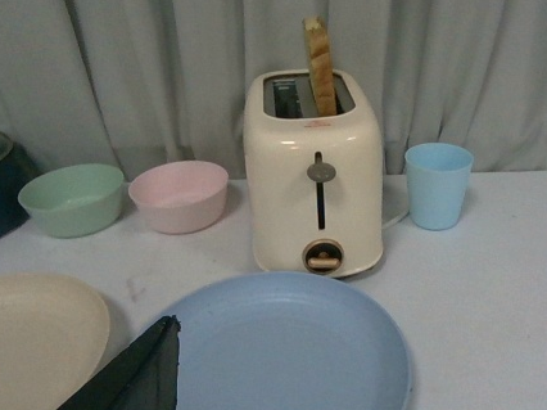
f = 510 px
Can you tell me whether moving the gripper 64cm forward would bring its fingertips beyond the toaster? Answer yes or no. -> Yes.
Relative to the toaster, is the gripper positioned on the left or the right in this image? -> Right.
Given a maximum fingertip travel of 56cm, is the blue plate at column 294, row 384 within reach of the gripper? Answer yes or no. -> Yes.
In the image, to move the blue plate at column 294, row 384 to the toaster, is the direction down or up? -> Up.
